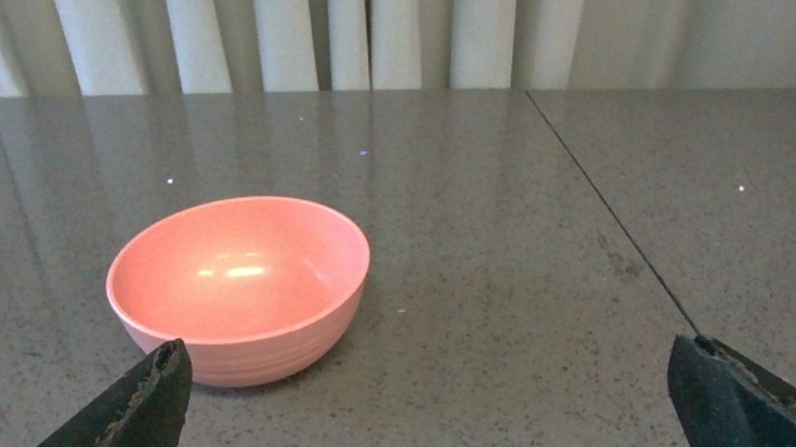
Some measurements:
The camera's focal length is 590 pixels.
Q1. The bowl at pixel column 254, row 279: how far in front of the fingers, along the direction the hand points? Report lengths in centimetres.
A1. 23.1 centimetres

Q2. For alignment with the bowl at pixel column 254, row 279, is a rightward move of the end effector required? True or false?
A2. False

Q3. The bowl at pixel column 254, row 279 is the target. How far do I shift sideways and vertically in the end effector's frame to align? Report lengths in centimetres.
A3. Left 7.8 centimetres, down 15.2 centimetres

